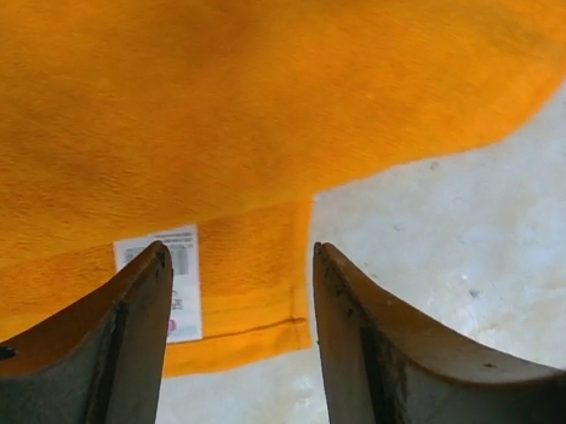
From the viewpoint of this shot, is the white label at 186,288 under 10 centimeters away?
no
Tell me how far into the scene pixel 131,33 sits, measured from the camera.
approx. 15.7 centimeters
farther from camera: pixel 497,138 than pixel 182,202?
yes
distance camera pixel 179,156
approx. 17.5 centimeters
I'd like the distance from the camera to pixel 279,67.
approx. 17.4 centimeters
